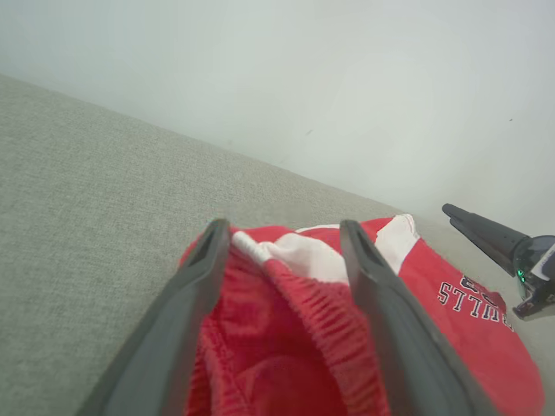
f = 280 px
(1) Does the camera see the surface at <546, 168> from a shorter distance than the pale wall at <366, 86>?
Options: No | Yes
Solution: No
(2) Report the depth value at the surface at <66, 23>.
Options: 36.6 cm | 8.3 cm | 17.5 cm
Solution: 36.6 cm
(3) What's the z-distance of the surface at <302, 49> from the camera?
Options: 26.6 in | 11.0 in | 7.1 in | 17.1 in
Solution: 17.1 in
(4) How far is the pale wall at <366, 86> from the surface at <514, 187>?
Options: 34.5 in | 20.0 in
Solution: 20.0 in
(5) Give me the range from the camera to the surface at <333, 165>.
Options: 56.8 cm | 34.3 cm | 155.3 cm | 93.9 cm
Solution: 56.8 cm
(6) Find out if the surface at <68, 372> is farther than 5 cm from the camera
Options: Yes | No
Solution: Yes
